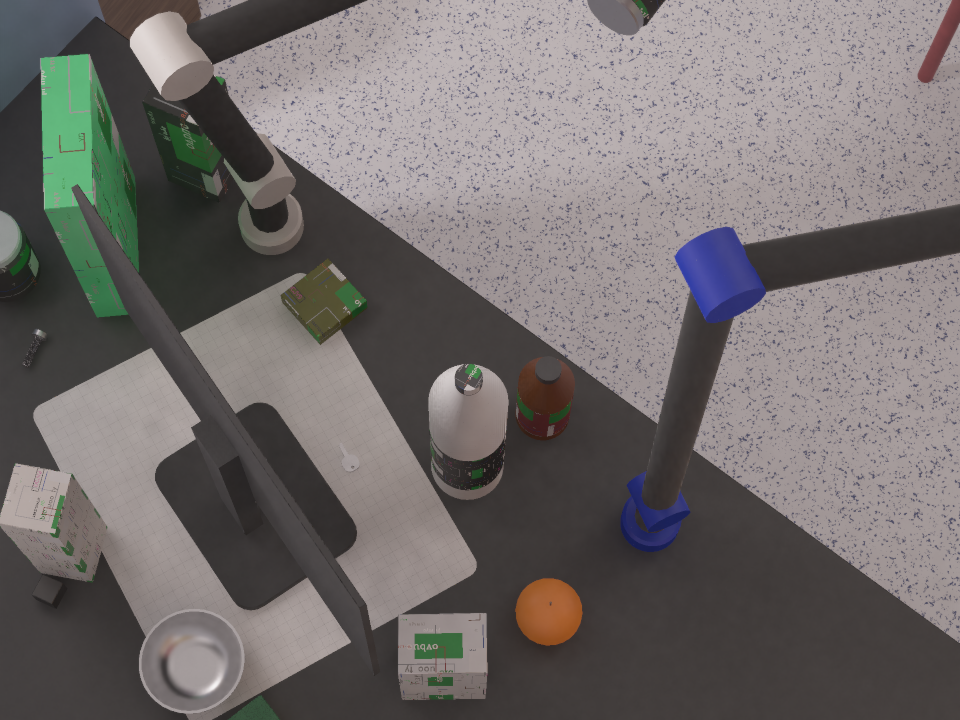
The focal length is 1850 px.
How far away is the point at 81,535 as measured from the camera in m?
2.100

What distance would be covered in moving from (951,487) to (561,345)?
2.237ft

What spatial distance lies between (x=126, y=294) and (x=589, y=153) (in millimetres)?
1341

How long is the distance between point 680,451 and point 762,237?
1.370 m

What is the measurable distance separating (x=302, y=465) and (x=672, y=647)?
0.492 metres

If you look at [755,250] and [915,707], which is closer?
[755,250]

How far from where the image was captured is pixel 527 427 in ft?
7.335

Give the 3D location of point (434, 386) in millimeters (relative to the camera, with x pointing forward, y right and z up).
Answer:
(2030, -50, -29)

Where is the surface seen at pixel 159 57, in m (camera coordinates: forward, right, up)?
(1.857, -0.321, 0.303)

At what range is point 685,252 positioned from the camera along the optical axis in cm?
148.6

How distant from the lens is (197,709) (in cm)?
211.6

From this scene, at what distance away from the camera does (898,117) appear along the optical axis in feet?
10.741

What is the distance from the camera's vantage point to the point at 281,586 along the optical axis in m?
2.184

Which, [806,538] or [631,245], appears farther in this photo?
[631,245]

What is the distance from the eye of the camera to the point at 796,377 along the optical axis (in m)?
3.099

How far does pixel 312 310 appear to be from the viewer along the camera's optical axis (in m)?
2.291
